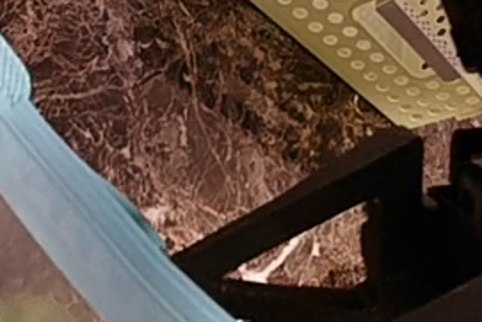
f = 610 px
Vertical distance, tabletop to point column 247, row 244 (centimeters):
10.6
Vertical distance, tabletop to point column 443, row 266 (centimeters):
13.6
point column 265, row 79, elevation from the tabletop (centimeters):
0.0
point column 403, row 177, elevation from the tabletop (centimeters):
13.8
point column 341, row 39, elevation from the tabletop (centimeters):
3.0
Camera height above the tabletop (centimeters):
21.9
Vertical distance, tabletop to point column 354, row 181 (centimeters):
13.0
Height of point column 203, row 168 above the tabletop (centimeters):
0.0
